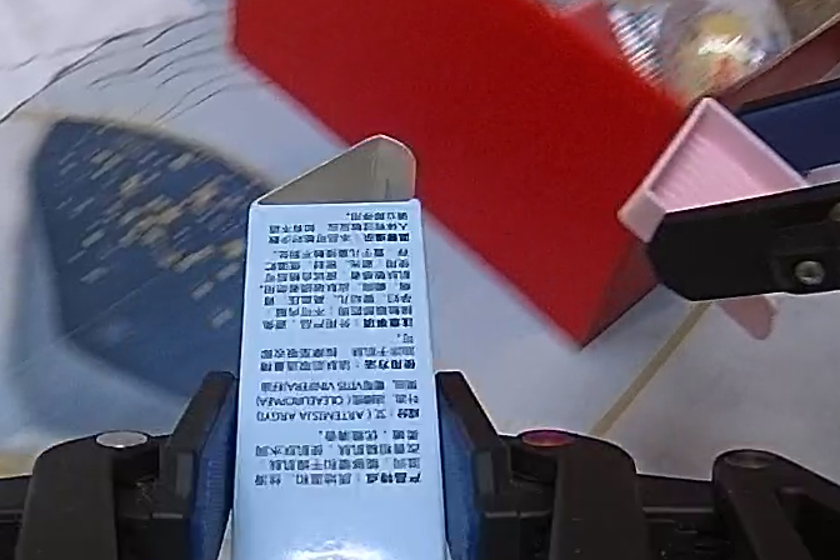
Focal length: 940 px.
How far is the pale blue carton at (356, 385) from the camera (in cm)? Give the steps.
Physical size ≈ 3.0 cm
Edge pixels: (239, 385), (436, 385)
Size in the image = 436 - 239 = 197 px
Distance from the camera = focal length * physical size / size in the image = 940 * 3.0 / 197 = 14.3 cm
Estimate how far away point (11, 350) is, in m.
0.29
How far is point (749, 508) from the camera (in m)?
0.08
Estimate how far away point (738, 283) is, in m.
0.16
